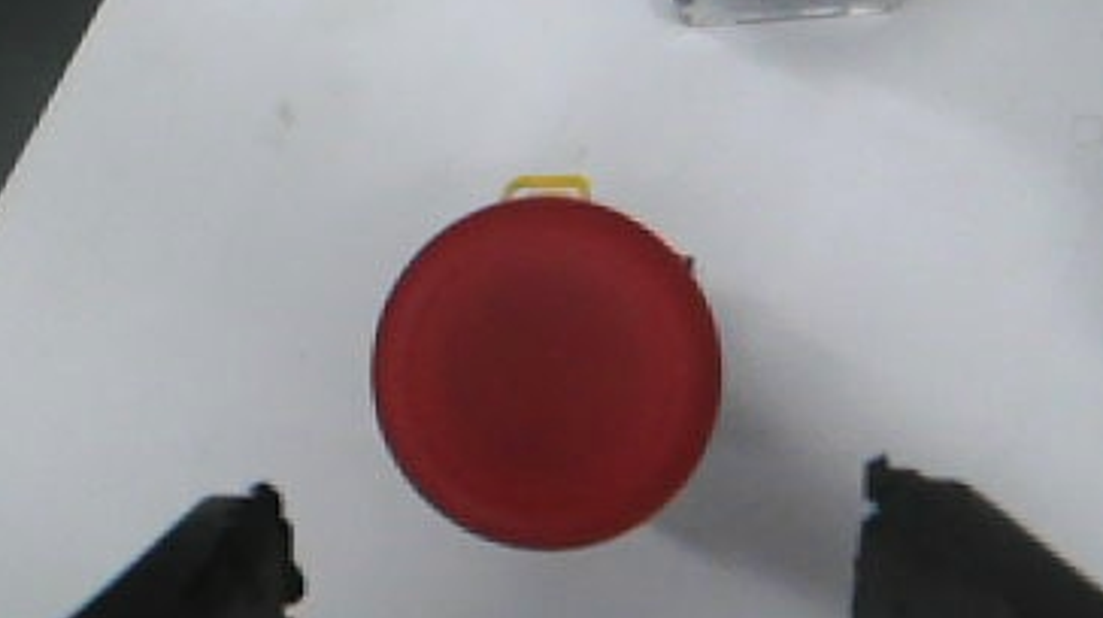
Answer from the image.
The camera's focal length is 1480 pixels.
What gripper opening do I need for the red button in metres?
0.04 meters
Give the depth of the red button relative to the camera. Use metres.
0.16 meters
